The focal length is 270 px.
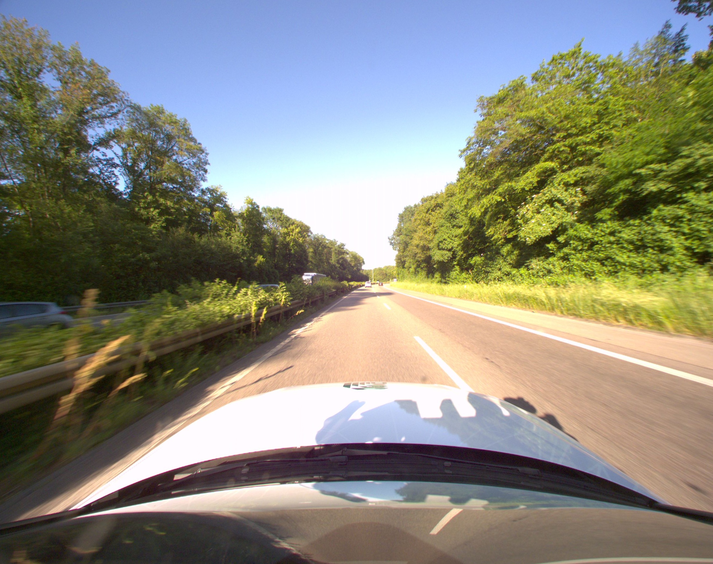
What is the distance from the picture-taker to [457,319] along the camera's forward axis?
1060 cm

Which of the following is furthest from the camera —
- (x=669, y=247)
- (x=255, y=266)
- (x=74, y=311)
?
(x=255, y=266)

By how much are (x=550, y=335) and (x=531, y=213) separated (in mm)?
12070

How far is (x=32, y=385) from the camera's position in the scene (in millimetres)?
2544

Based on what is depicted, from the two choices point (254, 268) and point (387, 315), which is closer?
point (387, 315)

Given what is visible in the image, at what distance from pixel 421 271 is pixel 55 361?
2222 inches

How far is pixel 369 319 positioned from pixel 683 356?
27.5ft

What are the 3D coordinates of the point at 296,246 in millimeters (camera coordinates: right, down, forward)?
(-17683, -8933, 72203)

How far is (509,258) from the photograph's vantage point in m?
21.8

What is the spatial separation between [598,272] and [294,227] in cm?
6643

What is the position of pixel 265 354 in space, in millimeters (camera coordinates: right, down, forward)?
(-2087, 1578, 5795)

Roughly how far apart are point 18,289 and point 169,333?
806 inches

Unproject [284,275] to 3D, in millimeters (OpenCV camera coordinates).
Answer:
(-21188, -1431, 73593)

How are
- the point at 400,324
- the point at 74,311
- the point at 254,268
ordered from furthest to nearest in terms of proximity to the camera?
the point at 254,268, the point at 74,311, the point at 400,324

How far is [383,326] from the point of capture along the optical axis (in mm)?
9257

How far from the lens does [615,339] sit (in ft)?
21.8

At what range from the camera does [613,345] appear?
19.9ft

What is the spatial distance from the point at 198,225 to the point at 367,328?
5184cm

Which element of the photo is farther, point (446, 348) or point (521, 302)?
point (521, 302)

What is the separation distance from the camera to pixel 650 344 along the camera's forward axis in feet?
19.9

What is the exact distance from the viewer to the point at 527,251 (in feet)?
62.8

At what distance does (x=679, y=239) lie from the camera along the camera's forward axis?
10.3 m

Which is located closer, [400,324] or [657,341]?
[657,341]
